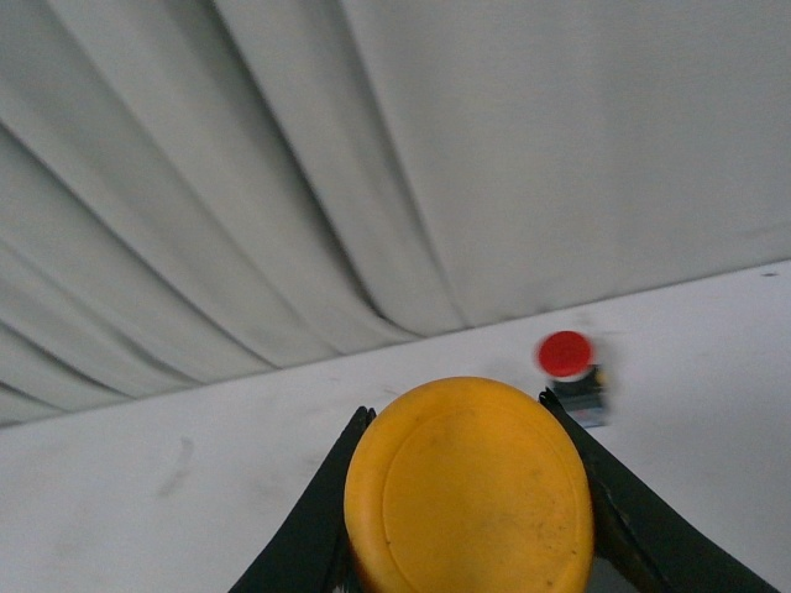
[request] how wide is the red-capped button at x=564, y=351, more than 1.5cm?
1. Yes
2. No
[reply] 1
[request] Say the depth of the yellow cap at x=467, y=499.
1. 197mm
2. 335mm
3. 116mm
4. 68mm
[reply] 4
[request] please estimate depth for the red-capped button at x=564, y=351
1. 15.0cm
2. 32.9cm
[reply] 2
